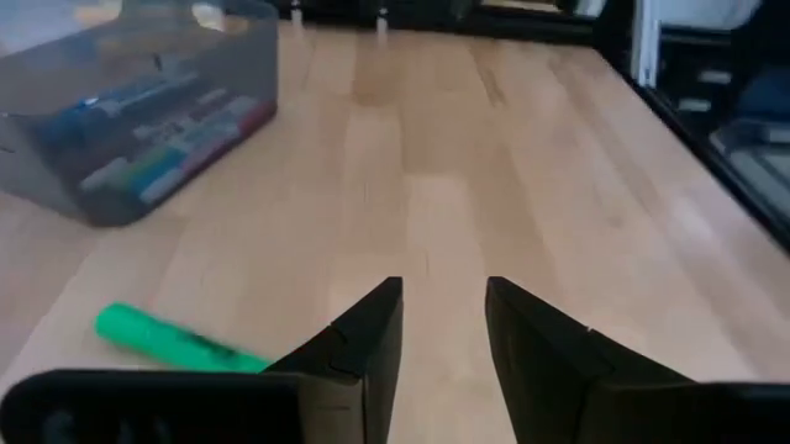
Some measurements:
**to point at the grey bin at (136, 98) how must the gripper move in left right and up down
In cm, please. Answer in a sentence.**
Adjust 15.7 cm left and 4.7 cm up.

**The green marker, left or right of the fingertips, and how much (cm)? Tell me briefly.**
About 13.4 cm left, I think.

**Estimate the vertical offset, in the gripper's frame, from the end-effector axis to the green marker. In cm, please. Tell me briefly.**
Looks like 4.9 cm down.

